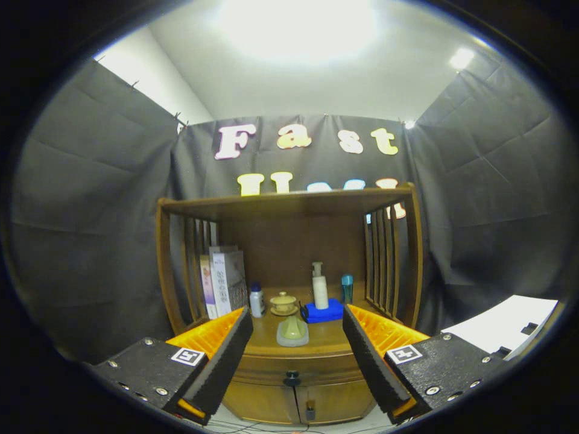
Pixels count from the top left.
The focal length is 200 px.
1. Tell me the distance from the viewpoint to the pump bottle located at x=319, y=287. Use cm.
56.7 centimetres.
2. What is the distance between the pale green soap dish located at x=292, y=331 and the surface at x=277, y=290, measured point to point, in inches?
11.2 inches.
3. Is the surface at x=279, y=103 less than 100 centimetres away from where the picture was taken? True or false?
False.
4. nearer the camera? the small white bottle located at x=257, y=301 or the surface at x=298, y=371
The surface at x=298, y=371.
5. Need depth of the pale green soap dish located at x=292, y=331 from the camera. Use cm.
37.0 centimetres.
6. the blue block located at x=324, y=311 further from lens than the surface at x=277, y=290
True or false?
False.
